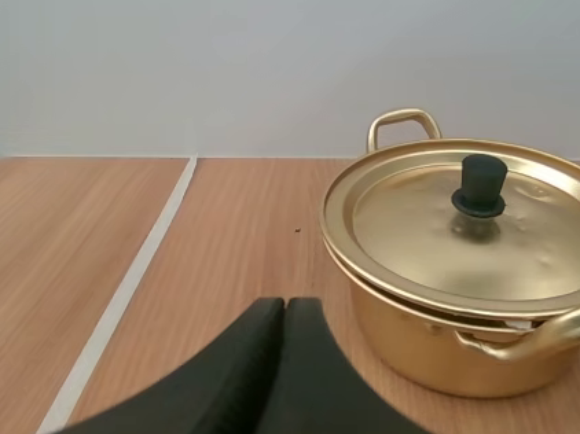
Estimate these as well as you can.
Q1. Is the spot at [91, 254] at a shallower depth than the spot at [445, 331]?
A: No
B: Yes
A1. A

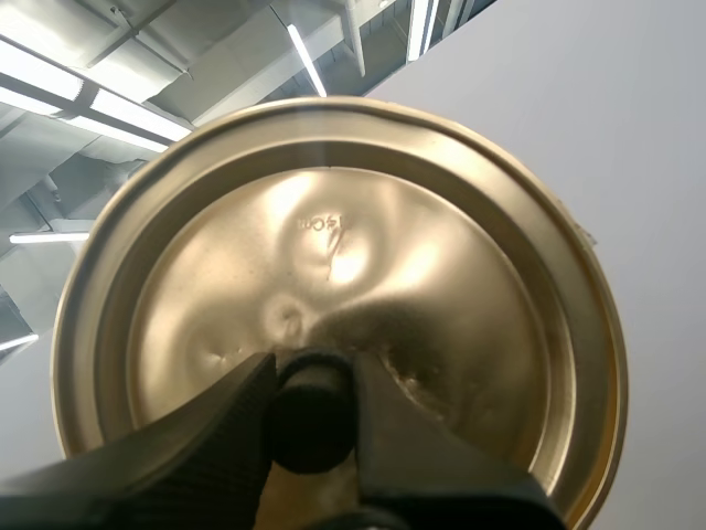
Q2. Is the spot at [639, 113] at a shallower depth than the spot at [150, 66]?
A: No
B: Yes
A2. B

